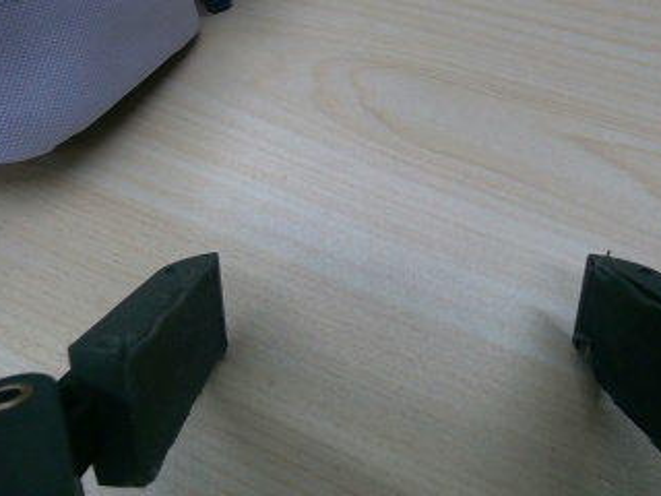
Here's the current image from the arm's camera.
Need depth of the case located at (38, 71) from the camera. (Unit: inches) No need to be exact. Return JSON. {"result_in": 4}
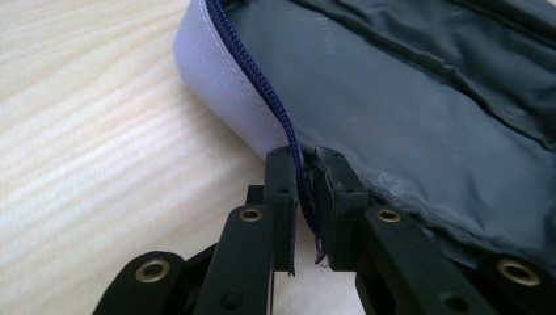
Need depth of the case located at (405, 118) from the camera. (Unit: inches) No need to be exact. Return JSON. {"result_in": 6}
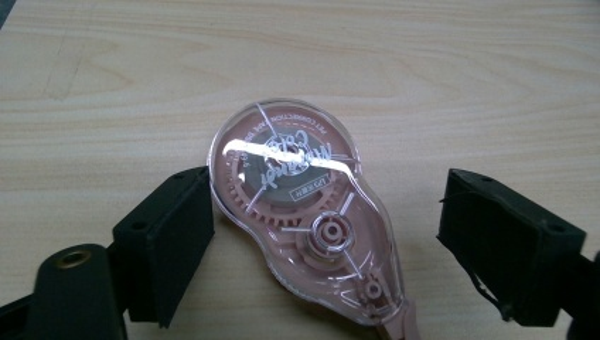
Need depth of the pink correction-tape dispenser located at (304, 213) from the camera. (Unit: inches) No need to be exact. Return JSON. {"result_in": 4}
